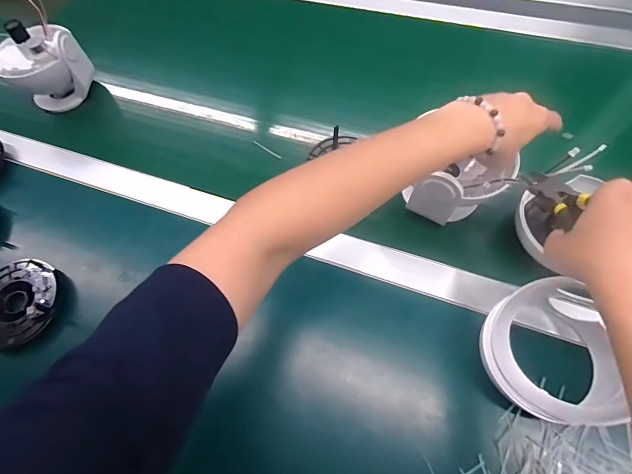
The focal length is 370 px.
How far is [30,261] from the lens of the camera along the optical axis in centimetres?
41.3

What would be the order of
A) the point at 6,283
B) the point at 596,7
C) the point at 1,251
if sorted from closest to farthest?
the point at 6,283 → the point at 1,251 → the point at 596,7

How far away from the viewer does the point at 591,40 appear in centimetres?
66.5

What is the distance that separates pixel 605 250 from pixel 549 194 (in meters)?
0.102

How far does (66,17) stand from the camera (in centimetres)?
67.7

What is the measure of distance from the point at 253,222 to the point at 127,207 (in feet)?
1.641

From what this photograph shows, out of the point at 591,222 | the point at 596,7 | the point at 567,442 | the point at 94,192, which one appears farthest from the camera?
the point at 596,7

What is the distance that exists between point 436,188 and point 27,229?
20.90 inches

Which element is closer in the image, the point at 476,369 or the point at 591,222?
the point at 591,222

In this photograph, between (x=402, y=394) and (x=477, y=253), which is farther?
(x=477, y=253)

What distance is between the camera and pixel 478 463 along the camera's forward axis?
348 mm

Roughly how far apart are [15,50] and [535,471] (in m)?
0.807

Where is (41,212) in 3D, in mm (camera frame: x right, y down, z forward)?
(-413, -37, 517)

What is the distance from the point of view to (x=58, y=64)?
47.9cm

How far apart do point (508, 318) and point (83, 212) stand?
617 mm

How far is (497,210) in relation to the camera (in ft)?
1.593

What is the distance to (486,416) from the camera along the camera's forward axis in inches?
14.35

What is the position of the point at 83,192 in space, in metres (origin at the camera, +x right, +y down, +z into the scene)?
(-0.380, -0.074, 0.569)

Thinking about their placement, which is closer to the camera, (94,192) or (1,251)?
(1,251)

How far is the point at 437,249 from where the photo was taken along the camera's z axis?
520 millimetres

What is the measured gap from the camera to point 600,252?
252 millimetres

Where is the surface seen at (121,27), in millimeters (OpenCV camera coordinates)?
(-423, -454, 760)

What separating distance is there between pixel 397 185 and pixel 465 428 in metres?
0.245
